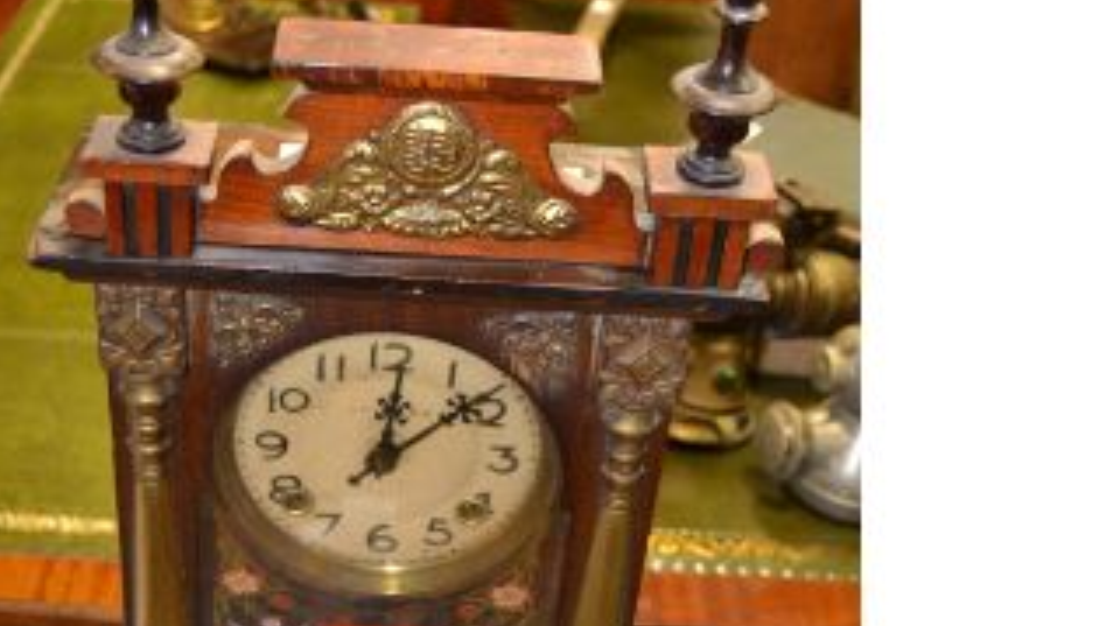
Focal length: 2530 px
Operator: Judging by the image, how wide do you think the silvered clock dial is, in centimetres? Roughly is fine. Tell me briefly.
Robot: For the silvered clock dial, the width is 16 cm.
Operator: how far is it the silvered clock dial at (386,466) to the wooden column at (148,536)
I need it in centimetres. Roughly is fine. Answer in a sentence.
Robot: The distance from the silvered clock dial at (386,466) to the wooden column at (148,536) is 12 cm.
Operator: depth from camera for the wooden column at (148,536)
I need it in centimetres. Roughly is fine. Answer in a sentence.
Robot: From where the picture was taken, the wooden column at (148,536) is about 120 cm away.
Operator: How long do you think the brass ornament at (428,183) is, in centimetres? Roughly is fine. Answer in a sentence.
Robot: End to end, the brass ornament at (428,183) spans about 13 cm.
